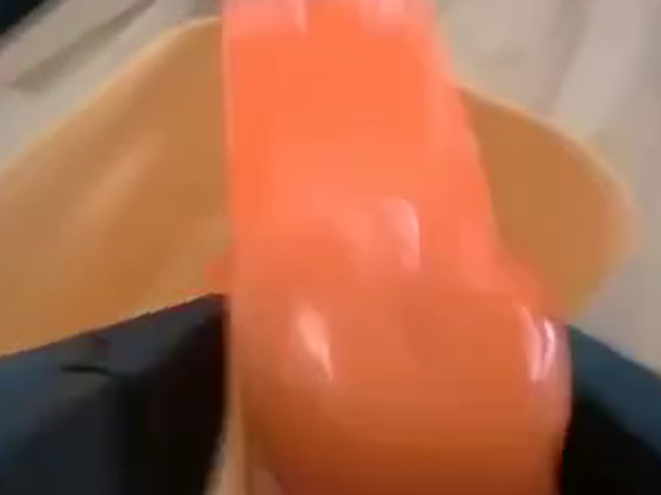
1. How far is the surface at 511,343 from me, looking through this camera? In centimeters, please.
7.6 cm
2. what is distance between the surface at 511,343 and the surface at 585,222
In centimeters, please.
12.8 cm
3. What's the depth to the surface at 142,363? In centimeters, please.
6.7 cm
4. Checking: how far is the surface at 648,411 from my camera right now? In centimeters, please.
7.1 cm
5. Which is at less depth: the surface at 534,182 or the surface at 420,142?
The surface at 420,142
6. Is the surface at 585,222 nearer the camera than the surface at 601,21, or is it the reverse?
The surface at 585,222
